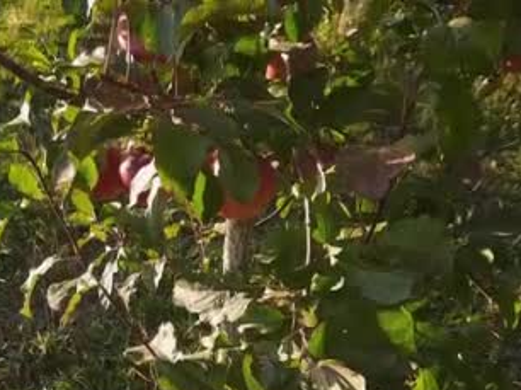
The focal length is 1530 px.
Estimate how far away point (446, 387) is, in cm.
170.8
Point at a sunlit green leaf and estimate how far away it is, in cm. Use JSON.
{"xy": [179, 155], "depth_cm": 140.3}
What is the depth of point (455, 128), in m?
1.443
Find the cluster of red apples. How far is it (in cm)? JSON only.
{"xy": [142, 160], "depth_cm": 167.7}
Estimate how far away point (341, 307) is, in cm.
142.3
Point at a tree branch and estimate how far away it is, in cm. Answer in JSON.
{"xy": [9, 62], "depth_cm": 142.7}
